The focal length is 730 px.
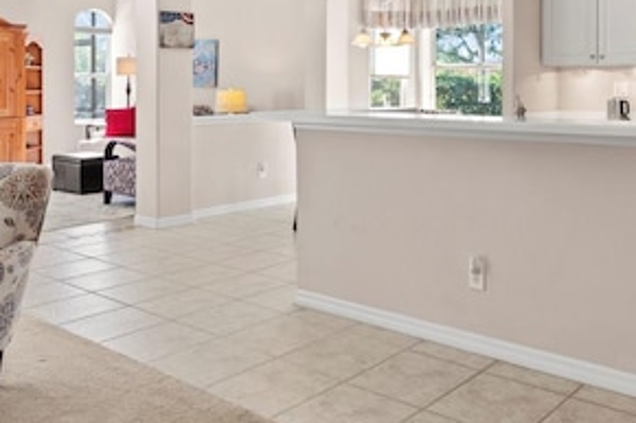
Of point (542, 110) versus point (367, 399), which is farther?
point (542, 110)

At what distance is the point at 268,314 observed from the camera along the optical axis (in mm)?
3937

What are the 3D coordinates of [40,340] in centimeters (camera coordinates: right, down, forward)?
(-124, 58, 365)

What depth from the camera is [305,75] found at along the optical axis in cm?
794

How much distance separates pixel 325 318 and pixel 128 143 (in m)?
4.67

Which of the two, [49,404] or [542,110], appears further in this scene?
[542,110]

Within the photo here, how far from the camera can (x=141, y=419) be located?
9.04 ft

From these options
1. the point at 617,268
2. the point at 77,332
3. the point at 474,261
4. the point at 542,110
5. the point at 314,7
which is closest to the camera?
the point at 617,268

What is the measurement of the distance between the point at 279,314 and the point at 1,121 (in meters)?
6.64

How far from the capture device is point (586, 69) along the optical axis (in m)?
5.66

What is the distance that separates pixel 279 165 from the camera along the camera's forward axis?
7.75 metres

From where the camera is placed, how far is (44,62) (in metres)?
9.89

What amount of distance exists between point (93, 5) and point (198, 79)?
3.67m

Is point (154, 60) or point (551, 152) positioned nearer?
point (551, 152)

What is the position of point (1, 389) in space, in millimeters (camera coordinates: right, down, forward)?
(-1184, 668, 3093)

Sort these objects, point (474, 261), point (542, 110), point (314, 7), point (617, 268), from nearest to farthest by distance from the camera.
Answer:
point (617, 268) < point (474, 261) < point (542, 110) < point (314, 7)

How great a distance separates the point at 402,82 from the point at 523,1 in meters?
2.95

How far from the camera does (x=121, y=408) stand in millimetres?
2860

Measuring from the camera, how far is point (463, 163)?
3.14 metres

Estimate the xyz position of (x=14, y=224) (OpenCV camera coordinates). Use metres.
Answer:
(-1.12, 0.04, 3.00)

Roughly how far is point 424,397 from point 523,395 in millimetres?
377

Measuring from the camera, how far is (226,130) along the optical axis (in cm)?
713

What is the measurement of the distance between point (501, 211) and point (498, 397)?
2.51 feet
